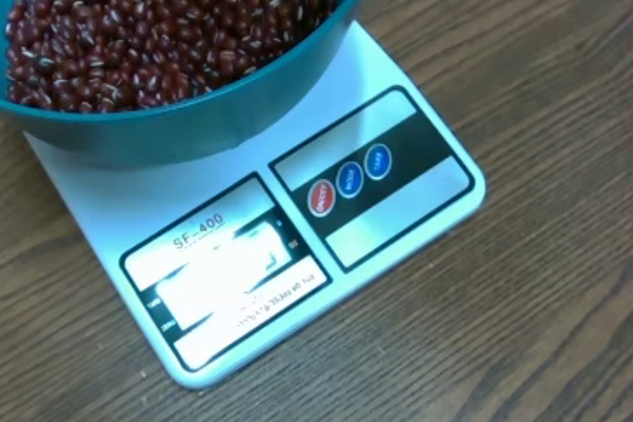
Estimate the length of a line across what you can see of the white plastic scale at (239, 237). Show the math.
Actual span ≈ 15.2 cm
Edge pixels: (106, 270), (412, 82)
Span in pixels = √((412 - 106)² + (270 - 82)²) = 359 px
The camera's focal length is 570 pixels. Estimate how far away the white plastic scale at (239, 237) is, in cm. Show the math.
Distance = focal length × actual span / span in pixels = 570 × 15.2 / 359 = 24.1 cm
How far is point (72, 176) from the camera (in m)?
0.244
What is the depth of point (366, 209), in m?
0.231
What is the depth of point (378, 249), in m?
0.227
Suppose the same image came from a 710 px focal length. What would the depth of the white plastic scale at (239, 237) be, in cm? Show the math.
Distance = focal length × actual span / span in pixels = 710 × 15.2 / 359 = 30.1 cm
